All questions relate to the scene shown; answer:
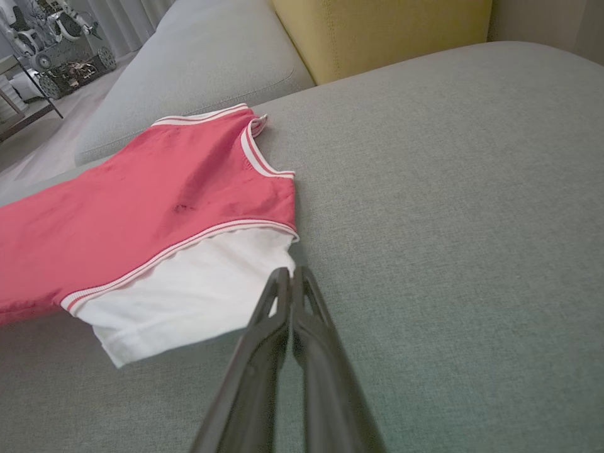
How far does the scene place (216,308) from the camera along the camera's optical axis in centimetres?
15.7

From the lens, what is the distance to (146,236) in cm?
23.1

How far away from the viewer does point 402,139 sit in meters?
0.309

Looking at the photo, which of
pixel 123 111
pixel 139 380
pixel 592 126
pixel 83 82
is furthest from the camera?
pixel 83 82

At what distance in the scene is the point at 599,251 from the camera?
0.640 ft

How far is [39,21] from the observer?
270.1 cm

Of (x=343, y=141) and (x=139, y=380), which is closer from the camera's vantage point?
(x=139, y=380)

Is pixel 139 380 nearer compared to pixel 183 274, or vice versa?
pixel 183 274

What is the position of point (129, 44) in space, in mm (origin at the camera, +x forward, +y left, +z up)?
(3268, 1806, 1906)

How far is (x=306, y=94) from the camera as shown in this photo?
0.456 meters

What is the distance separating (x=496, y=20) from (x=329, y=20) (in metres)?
0.298

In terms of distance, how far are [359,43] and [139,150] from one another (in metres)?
0.412

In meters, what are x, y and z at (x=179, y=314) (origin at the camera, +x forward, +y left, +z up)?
(0.160, 0.066, -0.047)

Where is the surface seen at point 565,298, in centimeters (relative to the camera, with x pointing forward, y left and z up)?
(18.4, -15.6, -4.3)

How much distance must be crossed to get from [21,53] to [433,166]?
405.2 centimetres

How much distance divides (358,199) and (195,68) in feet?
2.132

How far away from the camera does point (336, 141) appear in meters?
0.333

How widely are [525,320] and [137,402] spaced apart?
0.836 ft

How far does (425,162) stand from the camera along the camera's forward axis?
0.280 meters

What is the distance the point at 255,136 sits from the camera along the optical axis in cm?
37.5

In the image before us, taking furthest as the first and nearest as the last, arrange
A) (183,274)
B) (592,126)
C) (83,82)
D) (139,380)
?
(83,82), (592,126), (139,380), (183,274)

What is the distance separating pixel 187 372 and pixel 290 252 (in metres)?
0.113

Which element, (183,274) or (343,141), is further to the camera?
(343,141)
